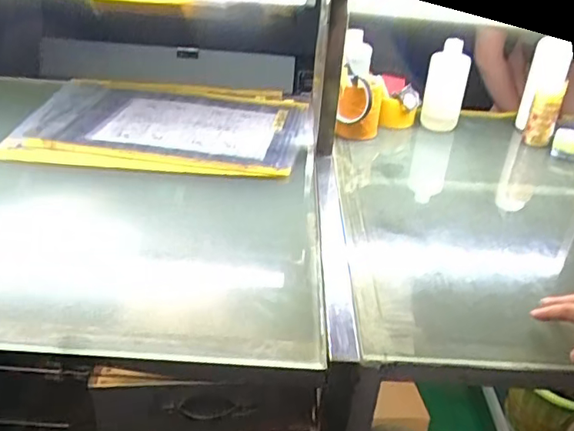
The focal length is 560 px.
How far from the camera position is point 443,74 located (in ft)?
3.73

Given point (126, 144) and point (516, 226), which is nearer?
point (126, 144)

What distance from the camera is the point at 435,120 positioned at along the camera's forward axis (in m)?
1.16

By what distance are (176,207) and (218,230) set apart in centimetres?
14.2

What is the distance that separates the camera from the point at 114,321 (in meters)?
0.60

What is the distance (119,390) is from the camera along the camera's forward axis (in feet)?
1.88

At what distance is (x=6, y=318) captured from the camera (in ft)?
1.85

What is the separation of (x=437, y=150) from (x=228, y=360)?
2.659 ft

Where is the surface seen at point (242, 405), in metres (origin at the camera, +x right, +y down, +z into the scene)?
(-0.047, 0.203, 0.599)

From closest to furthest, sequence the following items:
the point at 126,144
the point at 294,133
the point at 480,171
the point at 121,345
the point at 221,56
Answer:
the point at 121,345 → the point at 126,144 → the point at 294,133 → the point at 480,171 → the point at 221,56

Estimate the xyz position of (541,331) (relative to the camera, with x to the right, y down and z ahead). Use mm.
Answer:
(282, 128, 622)

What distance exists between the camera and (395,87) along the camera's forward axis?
1192 mm

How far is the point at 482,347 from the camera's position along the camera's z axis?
598 millimetres

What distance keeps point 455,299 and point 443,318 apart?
0.129ft

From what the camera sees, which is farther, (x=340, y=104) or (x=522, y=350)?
(x=340, y=104)

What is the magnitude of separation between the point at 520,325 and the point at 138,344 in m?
0.42

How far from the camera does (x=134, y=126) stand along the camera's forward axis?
1.05m

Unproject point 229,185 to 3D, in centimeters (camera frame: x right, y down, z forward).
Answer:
(-10.6, -5.6, 103.5)

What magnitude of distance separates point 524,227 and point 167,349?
89.5 centimetres

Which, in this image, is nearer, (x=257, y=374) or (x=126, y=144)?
(x=257, y=374)

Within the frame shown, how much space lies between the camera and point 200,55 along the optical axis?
1841 mm

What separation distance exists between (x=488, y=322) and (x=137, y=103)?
0.80 metres

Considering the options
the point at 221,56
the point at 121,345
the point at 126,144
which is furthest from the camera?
the point at 221,56
